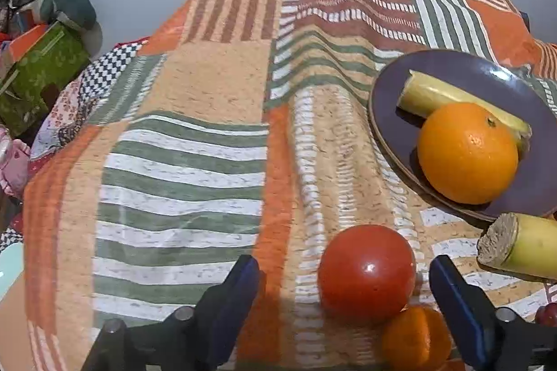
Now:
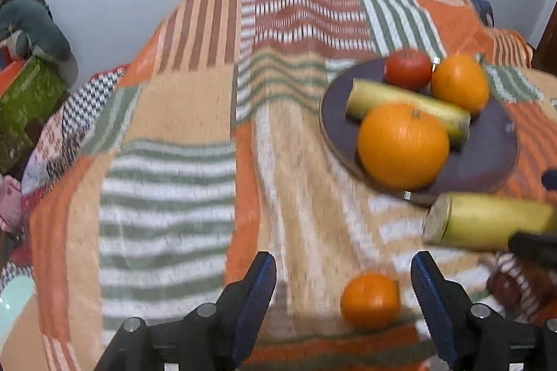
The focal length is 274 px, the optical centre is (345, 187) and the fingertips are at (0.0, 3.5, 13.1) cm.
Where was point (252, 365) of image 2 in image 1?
out of view
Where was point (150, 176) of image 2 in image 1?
[163, 155]
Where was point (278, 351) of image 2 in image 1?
out of view
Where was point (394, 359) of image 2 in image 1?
out of view
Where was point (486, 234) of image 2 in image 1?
[548, 263]
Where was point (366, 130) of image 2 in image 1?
[429, 131]
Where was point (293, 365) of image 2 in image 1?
out of view
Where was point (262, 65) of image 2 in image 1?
[306, 44]
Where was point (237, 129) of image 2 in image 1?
[271, 111]
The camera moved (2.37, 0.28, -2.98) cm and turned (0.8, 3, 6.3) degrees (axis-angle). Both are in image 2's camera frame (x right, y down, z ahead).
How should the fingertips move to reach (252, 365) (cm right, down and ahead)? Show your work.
Match in image 1: out of view, so can't triangulate
Depth by eye ≈ 12.1 cm
Right of the camera ≈ -5.1 cm
Down from the camera ≈ 9.9 cm
Offset = (right, down, depth) − fingertips = (-5.1, 9.9, 12.1) − (0.0, 3.5, 13.1) = (-5.1, 6.4, -1.0) cm
Is that point where the fingertips would close? no
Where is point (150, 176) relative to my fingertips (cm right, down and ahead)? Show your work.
Match in image 1: (163, 155)
Lens distortion: too large to triangulate
Depth by eye ≈ 18.8 cm
Right of the camera ≈ -16.5 cm
Down from the camera ≈ -0.9 cm
Offset = (right, down, depth) − fingertips = (-16.5, -0.9, 18.8) − (0.0, 3.5, 13.1) = (-16.5, -4.4, 5.7) cm
Is that point where the fingertips would close? no
